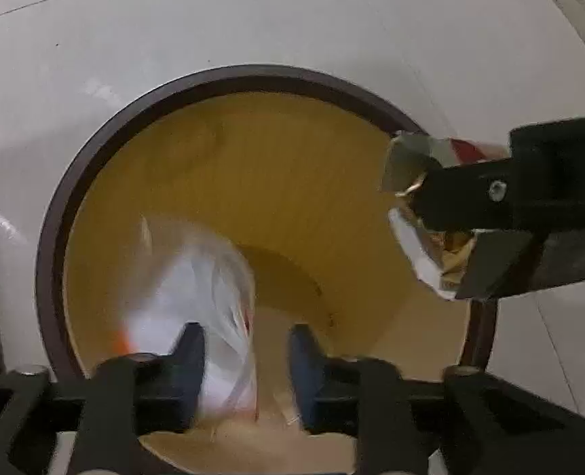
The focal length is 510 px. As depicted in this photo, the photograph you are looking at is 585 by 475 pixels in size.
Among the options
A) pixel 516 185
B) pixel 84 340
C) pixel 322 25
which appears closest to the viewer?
pixel 516 185

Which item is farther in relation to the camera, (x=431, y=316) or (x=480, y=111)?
(x=480, y=111)

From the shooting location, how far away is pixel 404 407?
8.5cm

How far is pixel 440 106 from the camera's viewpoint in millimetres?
655

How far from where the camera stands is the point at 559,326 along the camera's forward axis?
0.581m

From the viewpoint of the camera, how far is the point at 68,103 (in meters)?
0.555

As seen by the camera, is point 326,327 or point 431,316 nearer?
point 431,316

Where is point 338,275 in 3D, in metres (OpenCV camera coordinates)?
(0.044, 0.036, 0.479)

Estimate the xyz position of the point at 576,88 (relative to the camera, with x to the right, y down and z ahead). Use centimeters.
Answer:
(48.6, -24.4, 73.3)

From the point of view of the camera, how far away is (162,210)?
0.363 m

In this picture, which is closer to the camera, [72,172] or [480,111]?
[72,172]

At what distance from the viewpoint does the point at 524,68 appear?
0.720 meters

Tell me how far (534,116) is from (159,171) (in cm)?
59.5

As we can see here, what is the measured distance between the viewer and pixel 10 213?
0.498m

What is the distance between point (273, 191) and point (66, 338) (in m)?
0.228

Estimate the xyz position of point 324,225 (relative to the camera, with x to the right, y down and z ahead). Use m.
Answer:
(0.027, -0.010, 0.435)

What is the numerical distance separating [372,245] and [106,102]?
1.216ft

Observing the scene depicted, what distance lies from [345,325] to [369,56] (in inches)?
14.91

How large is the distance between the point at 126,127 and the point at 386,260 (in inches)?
8.59

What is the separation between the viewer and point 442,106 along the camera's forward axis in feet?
2.152

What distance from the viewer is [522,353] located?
559 millimetres

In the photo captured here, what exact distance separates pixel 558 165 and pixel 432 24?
71.1 centimetres

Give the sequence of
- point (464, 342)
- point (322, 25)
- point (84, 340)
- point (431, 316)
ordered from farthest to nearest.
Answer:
point (322, 25), point (431, 316), point (464, 342), point (84, 340)
